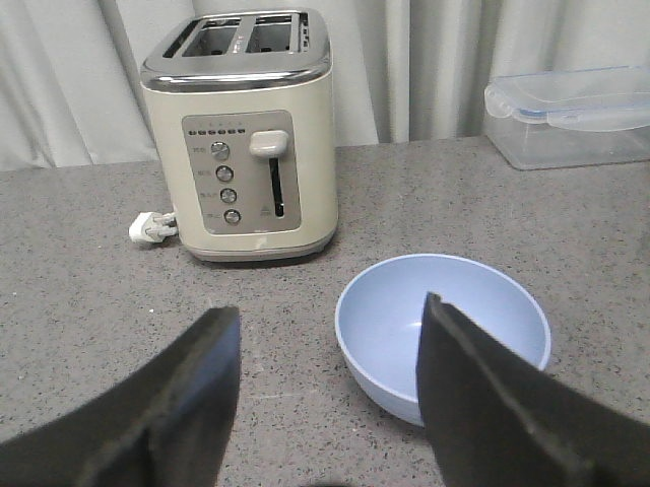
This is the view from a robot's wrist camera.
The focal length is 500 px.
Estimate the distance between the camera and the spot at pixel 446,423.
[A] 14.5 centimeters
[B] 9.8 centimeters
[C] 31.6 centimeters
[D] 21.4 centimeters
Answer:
B
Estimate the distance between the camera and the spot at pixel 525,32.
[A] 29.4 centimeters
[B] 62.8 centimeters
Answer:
B
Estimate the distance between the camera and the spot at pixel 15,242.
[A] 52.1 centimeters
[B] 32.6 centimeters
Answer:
A
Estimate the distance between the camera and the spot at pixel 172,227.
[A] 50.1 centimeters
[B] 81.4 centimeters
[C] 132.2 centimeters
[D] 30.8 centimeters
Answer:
A
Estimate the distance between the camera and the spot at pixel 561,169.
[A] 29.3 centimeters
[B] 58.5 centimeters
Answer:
B
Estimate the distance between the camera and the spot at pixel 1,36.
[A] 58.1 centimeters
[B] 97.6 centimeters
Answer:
A
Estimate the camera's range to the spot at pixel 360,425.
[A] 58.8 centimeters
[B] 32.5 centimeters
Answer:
B
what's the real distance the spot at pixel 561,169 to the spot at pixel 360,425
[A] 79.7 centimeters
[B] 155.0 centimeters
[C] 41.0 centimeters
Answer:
C
